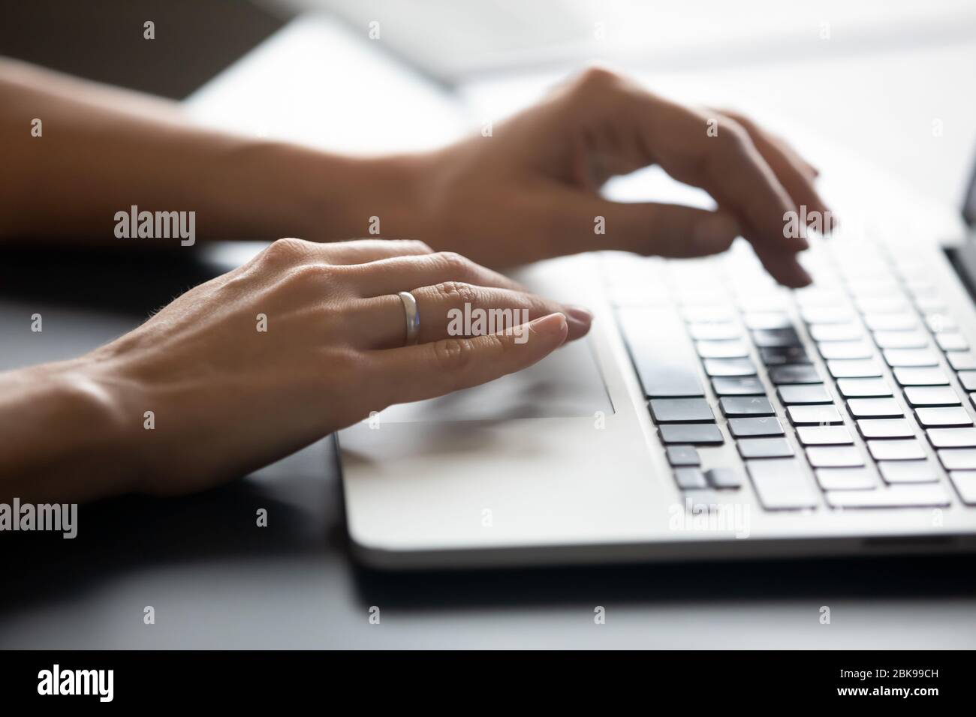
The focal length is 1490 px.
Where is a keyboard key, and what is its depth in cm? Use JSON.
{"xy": [891, 497], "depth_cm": 45.6}
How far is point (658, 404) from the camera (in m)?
0.495
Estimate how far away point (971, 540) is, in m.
0.448
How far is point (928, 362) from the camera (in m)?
0.525
